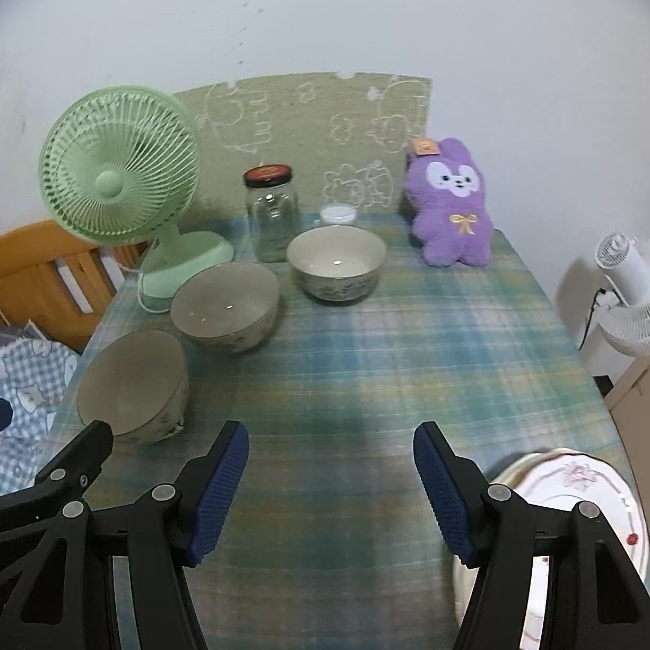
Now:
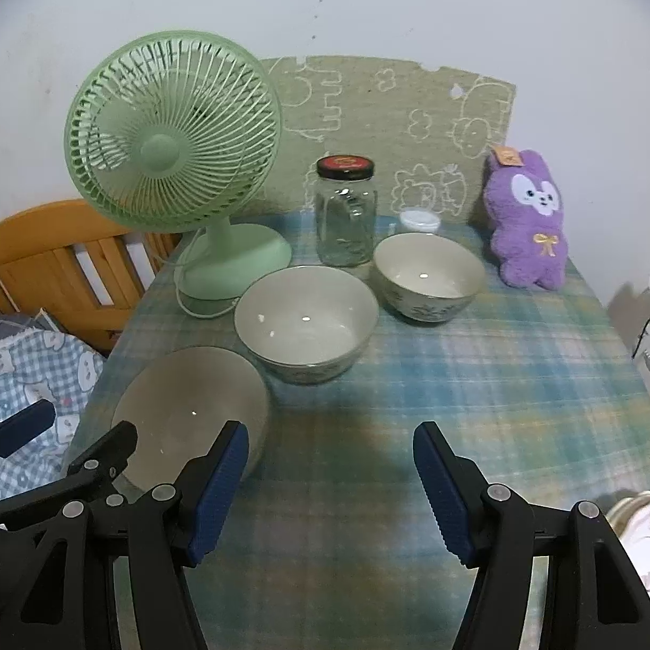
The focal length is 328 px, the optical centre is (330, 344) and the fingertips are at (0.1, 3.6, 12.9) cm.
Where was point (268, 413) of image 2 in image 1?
[188, 384]
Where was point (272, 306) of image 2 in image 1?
[202, 298]
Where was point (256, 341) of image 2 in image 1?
[190, 328]
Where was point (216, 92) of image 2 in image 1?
[146, 131]
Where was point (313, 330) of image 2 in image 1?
[235, 315]
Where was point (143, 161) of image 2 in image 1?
[97, 191]
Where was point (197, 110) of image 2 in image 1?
[133, 147]
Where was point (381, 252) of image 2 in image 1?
[292, 246]
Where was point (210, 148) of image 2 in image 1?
[147, 177]
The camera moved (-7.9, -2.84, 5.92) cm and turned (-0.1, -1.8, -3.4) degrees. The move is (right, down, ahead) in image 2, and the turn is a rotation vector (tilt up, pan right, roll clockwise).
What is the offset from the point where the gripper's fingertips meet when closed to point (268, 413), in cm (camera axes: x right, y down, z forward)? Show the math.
In image 1: (188, 384)
Lens distortion: too large to triangulate
Depth by eye ~ 20.6 cm
Right of the camera ~ -4.0 cm
Down from the camera ~ 4.5 cm
Offset = (right, down, depth) - fingertips = (-4.0, 4.5, 20.6) - (0.1, 3.6, 12.9) = (-4.1, 0.9, 7.7) cm
Would closing now pinch that exact spot? no
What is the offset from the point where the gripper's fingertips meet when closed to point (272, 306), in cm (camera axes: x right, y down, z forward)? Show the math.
In image 1: (202, 298)
Lens distortion: too large to triangulate
Depth by eye ~ 30.9 cm
Right of the camera = (x - centre x) * depth / focal length = (272 - 330) * 30.9 / 328 = -5.5 cm
Down from the camera = (y - centre y) * depth / focal length = (306 - 344) * 30.9 / 328 = -3.6 cm
Offset = (right, down, depth) - fingertips = (-5.5, -3.6, 30.9) - (0.1, 3.6, 12.9) = (-5.6, -7.2, 18.0) cm
Would closing now pinch that exact spot? no
